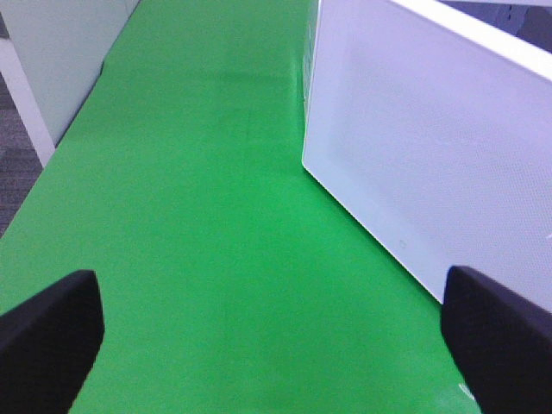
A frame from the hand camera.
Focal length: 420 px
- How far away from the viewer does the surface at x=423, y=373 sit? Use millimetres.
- The surface at x=423, y=373 sits about 388 millimeters away.
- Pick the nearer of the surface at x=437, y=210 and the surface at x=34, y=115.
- The surface at x=437, y=210 is in front.
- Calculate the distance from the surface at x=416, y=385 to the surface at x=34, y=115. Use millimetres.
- 563 millimeters
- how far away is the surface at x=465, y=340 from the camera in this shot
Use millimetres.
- Its depth is about 110 millimeters.
